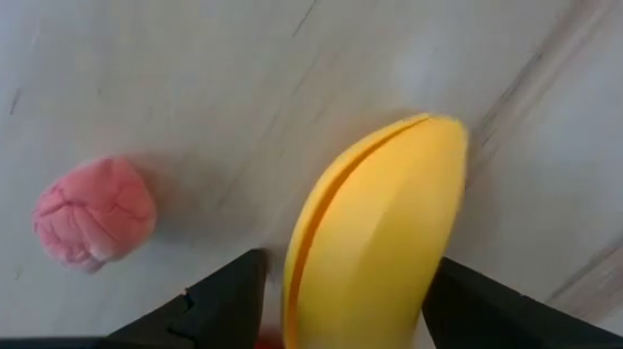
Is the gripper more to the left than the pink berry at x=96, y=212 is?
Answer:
Nope
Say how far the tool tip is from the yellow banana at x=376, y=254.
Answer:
Close to 3.4 centimetres.
